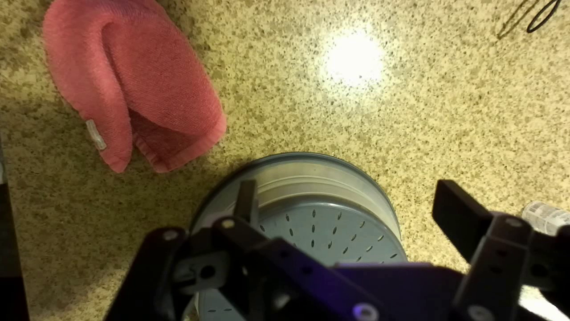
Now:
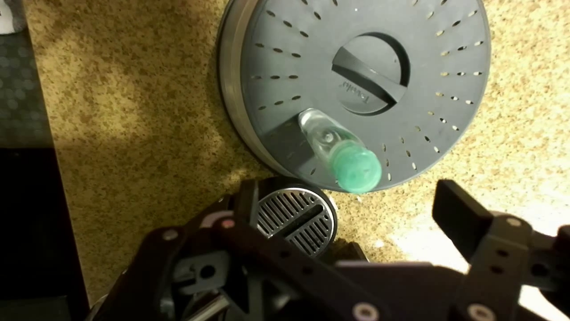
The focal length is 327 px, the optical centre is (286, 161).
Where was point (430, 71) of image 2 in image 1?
hidden
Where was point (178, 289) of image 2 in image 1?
on the gripper
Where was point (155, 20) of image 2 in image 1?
[131, 226]
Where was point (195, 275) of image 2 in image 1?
on the gripper
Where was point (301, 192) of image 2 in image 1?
out of view
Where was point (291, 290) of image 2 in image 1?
on the gripper
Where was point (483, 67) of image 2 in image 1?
hidden
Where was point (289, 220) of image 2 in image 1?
out of view
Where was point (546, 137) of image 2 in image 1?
hidden
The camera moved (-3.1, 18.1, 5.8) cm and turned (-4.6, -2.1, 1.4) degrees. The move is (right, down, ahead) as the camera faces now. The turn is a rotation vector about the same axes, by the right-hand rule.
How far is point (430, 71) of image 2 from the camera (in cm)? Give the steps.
Same point in image 1: hidden, so can't triangulate
Depth ≈ 27.1 cm
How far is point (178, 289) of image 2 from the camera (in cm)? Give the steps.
Same point in image 1: it moves with the camera, so can't triangulate
Depth ≈ 10.8 cm
